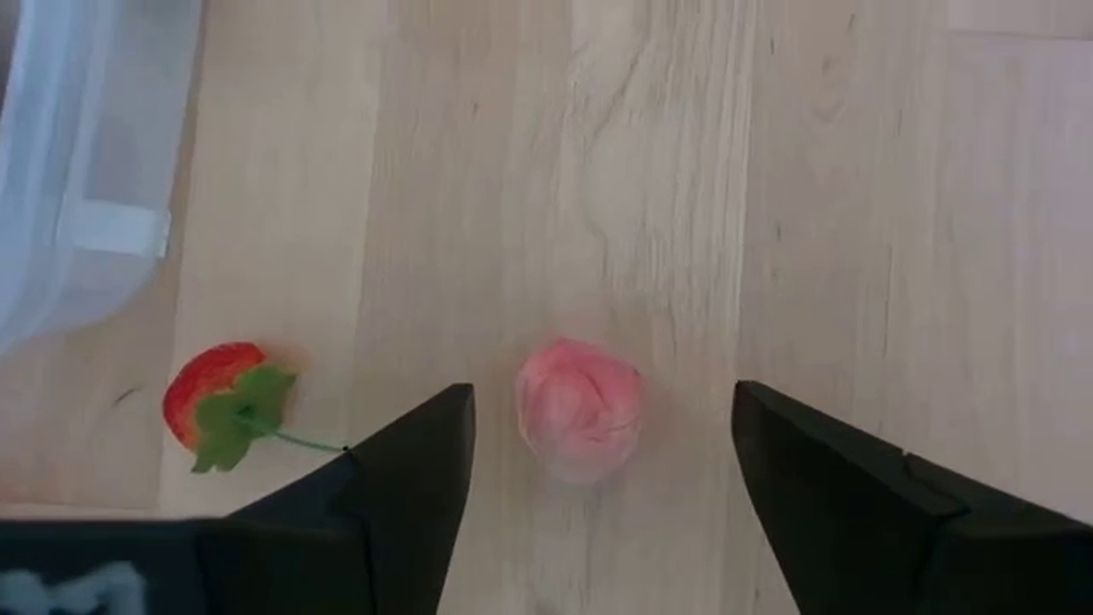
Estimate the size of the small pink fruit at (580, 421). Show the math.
True size ≈ 3.0 cm
Edge pixels: (580, 342), (580, 482)
Size in pixels = 482 − 342 = 140 px
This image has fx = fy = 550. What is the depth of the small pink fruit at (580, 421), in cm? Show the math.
Distance = focal length × true size / size in pixels = 550 × 3.0 / 140 = 11.8 cm
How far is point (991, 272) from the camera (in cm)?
13.6
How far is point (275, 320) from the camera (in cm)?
13.9
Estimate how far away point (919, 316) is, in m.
0.135
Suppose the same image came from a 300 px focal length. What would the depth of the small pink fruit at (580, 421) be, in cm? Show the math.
Distance = focal length × true size / size in pixels = 300 × 3.0 / 140 = 6.4 cm
